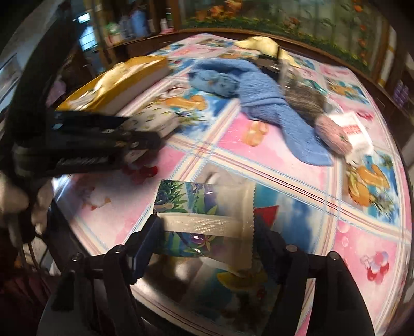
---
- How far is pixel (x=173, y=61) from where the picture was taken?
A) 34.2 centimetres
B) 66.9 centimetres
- A
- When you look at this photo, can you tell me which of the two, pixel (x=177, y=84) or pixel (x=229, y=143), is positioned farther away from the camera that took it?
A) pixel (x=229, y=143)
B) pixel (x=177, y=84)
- B
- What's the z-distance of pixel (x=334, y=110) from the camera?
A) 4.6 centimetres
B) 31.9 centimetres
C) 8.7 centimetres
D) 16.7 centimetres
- D
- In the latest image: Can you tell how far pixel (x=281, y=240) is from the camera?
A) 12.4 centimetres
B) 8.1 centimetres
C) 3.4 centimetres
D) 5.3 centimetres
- B
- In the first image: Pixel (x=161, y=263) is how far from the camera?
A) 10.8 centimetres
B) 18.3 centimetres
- A
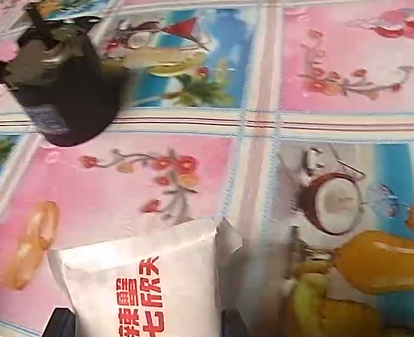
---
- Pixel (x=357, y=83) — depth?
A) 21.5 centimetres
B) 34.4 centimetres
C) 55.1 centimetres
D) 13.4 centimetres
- A
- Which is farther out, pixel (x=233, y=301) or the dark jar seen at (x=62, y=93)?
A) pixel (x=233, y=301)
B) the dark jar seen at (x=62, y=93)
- B
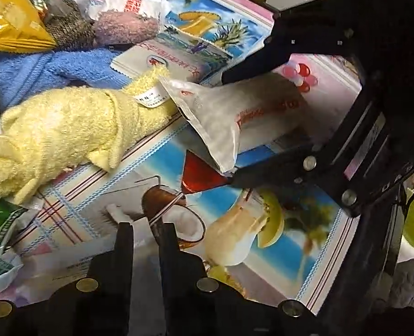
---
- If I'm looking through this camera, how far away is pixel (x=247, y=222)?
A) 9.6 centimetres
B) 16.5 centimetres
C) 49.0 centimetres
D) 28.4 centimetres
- B
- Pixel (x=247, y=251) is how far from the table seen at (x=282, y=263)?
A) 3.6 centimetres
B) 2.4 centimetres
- B
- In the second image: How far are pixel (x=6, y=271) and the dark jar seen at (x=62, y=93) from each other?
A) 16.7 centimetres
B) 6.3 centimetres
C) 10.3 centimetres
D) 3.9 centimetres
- C
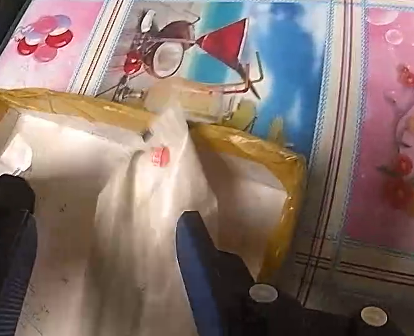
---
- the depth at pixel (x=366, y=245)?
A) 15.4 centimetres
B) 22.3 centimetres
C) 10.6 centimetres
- A
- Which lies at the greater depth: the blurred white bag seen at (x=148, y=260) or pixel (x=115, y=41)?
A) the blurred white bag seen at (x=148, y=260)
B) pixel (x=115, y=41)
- B
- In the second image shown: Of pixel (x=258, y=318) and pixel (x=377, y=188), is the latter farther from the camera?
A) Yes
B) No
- A
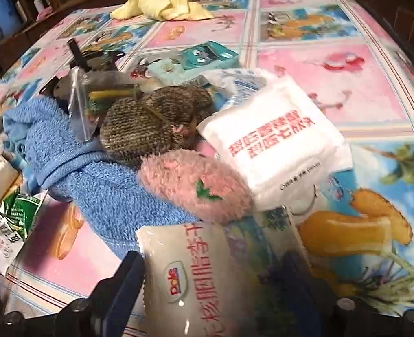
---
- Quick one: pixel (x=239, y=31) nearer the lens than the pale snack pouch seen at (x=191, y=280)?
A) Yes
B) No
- B
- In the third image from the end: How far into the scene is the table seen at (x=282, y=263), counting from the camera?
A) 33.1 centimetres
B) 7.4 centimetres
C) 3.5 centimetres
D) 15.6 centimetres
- D
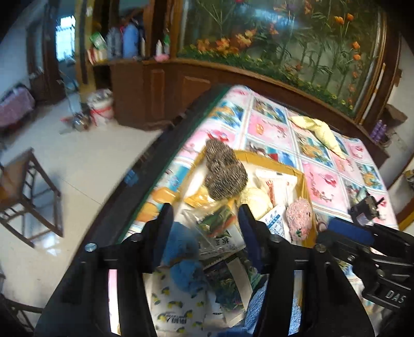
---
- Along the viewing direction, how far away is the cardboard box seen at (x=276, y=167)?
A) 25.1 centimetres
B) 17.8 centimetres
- A
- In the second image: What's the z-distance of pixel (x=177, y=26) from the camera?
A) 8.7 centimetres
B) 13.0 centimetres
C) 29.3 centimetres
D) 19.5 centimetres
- C
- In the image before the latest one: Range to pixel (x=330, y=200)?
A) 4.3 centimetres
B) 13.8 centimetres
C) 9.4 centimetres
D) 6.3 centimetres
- B
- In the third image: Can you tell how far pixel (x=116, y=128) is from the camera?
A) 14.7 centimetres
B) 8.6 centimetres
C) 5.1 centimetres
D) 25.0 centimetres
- A
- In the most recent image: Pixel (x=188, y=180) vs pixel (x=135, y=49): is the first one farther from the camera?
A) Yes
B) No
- B
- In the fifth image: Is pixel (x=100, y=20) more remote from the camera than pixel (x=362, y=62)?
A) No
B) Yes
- B
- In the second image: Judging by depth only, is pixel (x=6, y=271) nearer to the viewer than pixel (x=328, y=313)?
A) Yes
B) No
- B
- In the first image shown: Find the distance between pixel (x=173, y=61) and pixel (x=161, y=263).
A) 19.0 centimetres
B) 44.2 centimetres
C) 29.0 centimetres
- B
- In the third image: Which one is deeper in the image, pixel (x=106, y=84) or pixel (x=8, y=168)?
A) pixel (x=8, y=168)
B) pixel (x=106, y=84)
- B
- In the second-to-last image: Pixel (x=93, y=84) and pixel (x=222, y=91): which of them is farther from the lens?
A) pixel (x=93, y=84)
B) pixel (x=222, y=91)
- B
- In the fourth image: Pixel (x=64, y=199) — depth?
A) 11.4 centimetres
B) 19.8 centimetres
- B
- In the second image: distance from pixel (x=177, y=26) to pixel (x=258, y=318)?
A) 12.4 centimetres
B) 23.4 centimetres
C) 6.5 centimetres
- B
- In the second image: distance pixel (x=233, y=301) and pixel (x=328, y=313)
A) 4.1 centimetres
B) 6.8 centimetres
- A
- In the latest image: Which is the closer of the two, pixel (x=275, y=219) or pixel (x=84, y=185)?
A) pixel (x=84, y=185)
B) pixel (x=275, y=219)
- B
